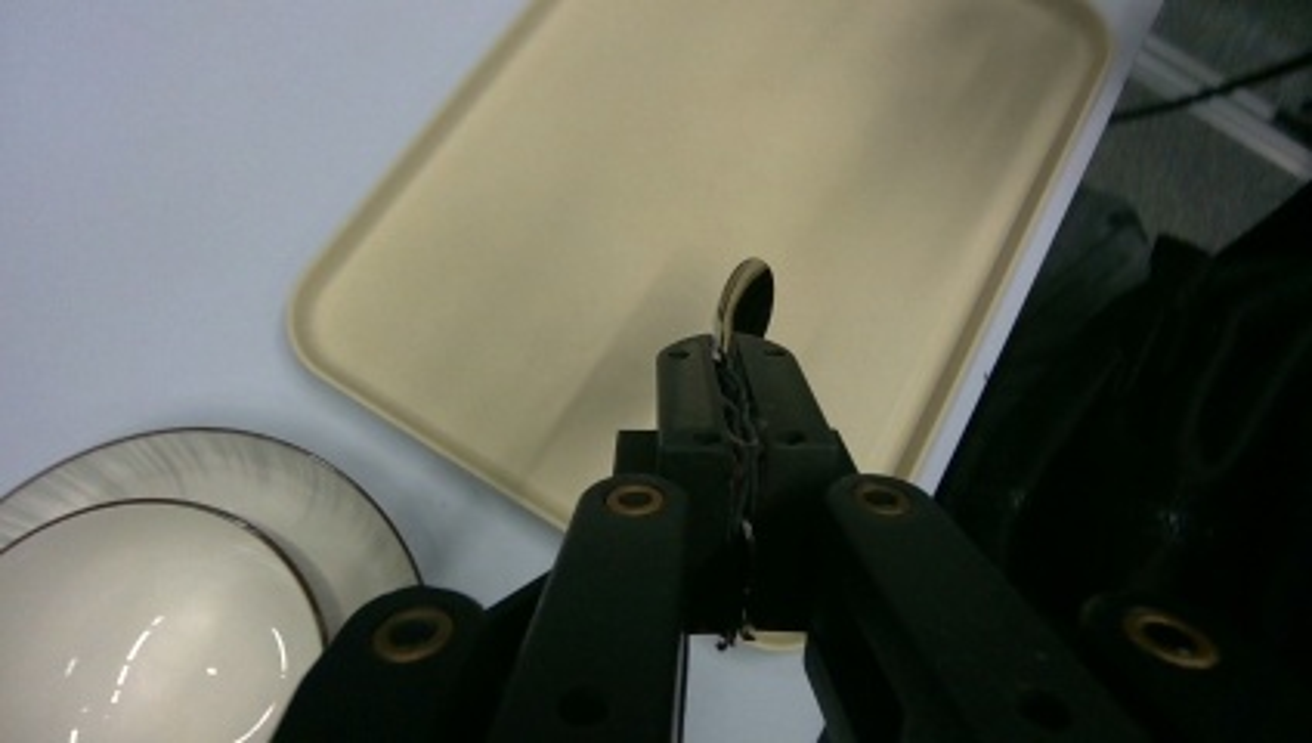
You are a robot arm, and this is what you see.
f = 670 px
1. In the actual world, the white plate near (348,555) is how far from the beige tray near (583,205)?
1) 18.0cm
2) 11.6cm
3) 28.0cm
1
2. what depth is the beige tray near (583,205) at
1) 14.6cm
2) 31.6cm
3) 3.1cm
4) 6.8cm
2
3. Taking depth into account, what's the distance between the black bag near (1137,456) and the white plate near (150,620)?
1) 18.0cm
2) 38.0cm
2
